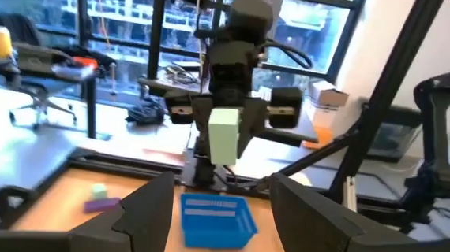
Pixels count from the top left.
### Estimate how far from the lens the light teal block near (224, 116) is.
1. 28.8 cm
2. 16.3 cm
1.

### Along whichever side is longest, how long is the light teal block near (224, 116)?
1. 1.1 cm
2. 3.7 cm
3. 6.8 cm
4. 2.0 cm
3.

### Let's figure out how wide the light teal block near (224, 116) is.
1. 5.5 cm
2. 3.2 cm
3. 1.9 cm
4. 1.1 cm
2.

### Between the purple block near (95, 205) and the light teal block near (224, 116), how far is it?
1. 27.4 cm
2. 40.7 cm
2.

